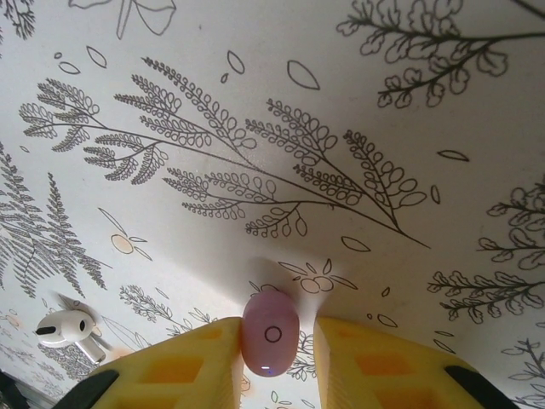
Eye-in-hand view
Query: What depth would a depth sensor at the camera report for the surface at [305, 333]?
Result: About 0.096 m.
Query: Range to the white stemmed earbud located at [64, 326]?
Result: About 0.139 m.
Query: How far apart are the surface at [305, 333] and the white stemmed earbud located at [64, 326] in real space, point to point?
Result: About 0.108 m.
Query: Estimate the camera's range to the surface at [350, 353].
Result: About 0.069 m.
